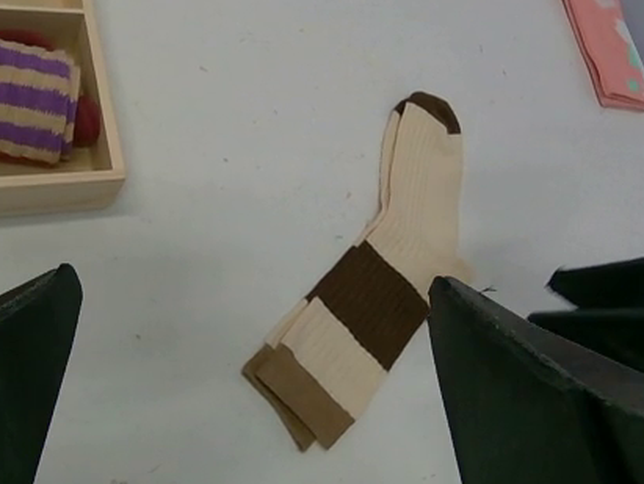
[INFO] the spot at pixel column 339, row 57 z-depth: 52.6 cm.
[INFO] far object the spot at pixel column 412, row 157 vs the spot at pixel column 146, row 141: The spot at pixel column 412, row 157.
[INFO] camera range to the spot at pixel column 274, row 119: 47.2 cm.
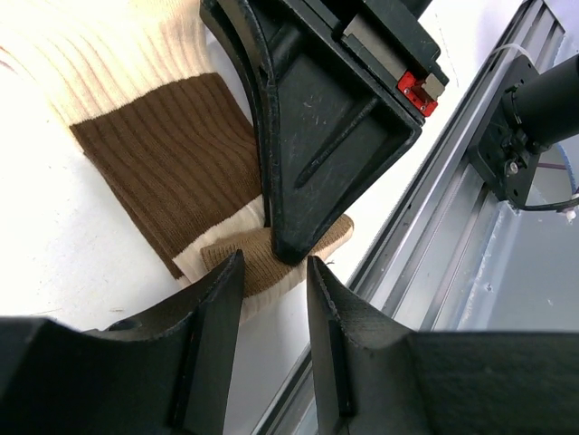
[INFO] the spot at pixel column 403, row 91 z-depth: 13.7 cm.
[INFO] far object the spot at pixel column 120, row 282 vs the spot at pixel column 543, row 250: The spot at pixel column 543, row 250.
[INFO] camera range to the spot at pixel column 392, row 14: 12.4 cm.
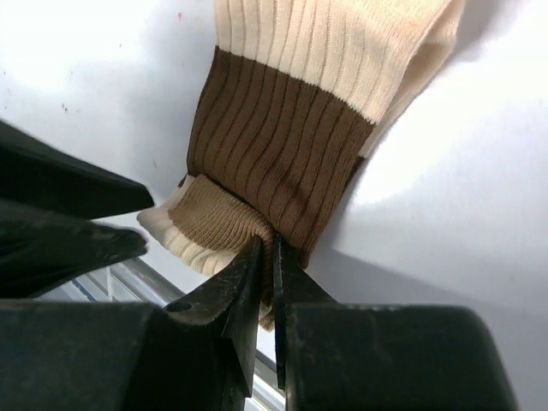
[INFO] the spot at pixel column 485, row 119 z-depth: 9.6 cm.
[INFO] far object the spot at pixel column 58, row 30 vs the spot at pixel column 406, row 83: The spot at pixel column 58, row 30.
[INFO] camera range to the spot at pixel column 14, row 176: 13.9 cm.
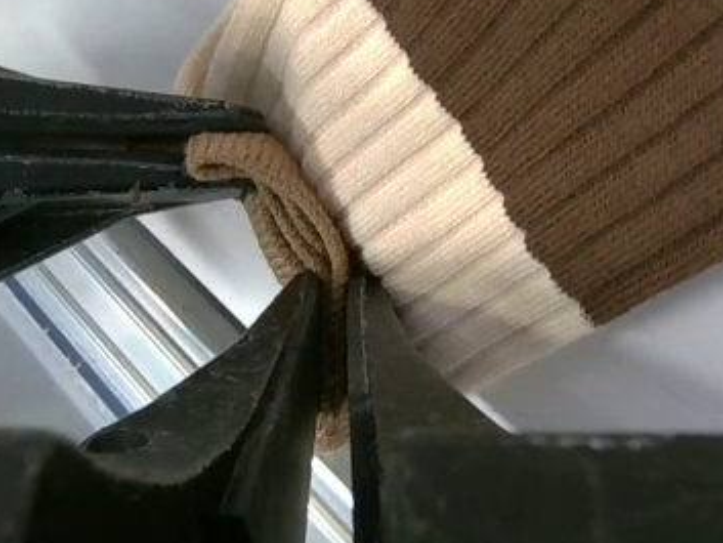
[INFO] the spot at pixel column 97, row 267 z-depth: 24.3 cm.
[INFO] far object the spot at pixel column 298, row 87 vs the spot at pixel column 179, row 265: The spot at pixel column 179, row 265.
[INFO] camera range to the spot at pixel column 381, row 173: 12.7 cm.
